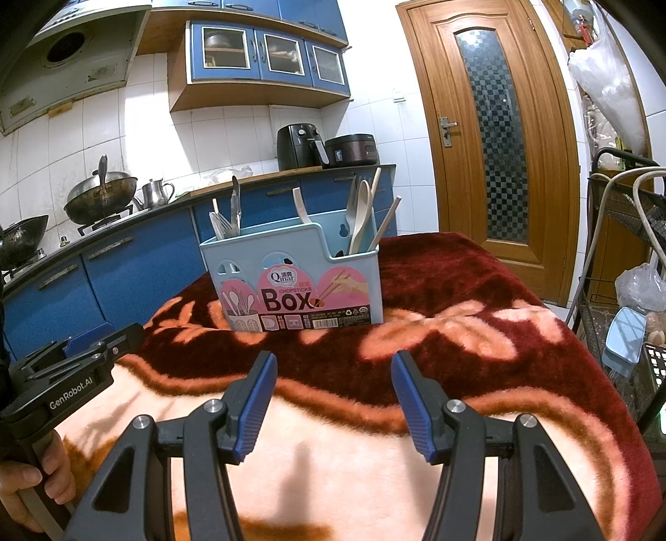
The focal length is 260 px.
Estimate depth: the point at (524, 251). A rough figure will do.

1.17 m.

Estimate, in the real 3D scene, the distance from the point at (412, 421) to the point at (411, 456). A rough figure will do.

0.07 m.

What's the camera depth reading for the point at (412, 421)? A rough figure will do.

0.08 m.

